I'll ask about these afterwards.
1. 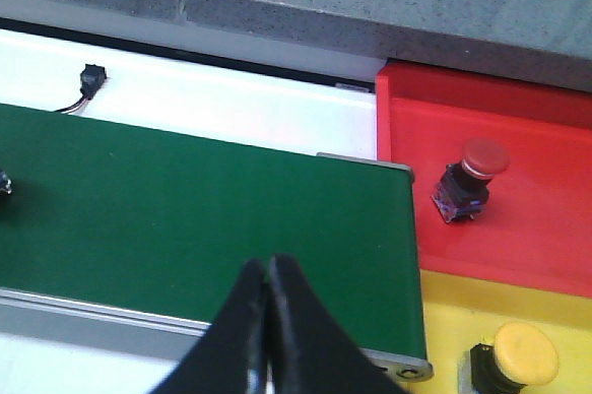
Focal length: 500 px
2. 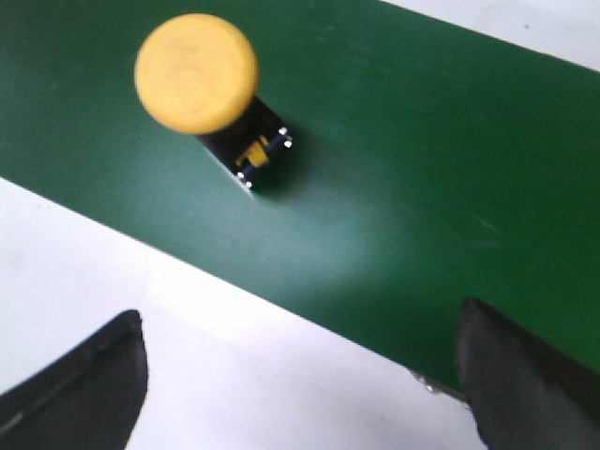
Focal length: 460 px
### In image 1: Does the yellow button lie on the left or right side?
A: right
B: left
A

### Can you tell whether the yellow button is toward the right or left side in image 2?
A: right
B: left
B

